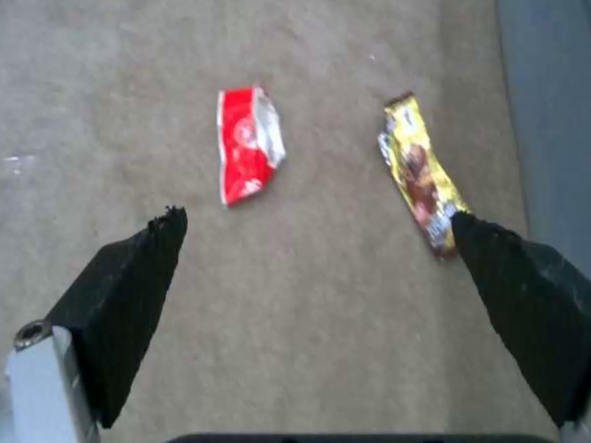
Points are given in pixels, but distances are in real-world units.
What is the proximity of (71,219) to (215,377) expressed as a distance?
268 millimetres

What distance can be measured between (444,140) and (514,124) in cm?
13.1

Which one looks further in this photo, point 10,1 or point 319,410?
point 10,1

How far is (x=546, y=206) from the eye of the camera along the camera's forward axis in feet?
1.350

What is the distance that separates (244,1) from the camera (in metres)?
0.668

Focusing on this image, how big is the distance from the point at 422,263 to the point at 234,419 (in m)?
0.288

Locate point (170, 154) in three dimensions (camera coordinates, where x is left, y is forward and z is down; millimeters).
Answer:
(193, 505, -78)

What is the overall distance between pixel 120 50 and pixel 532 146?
69.4 centimetres

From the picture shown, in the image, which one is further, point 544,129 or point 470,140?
point 470,140

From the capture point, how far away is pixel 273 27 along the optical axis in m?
0.638

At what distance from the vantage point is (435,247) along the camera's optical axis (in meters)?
0.459

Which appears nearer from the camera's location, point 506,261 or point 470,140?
point 506,261

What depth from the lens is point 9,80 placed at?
0.548 m

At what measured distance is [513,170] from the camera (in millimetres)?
528

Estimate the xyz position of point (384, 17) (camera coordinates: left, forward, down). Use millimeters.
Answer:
(-181, 671, -312)

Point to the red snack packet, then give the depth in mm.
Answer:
(246,143), 479 mm

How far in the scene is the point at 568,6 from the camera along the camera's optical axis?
16.44 inches

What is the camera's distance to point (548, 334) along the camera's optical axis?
0.266ft
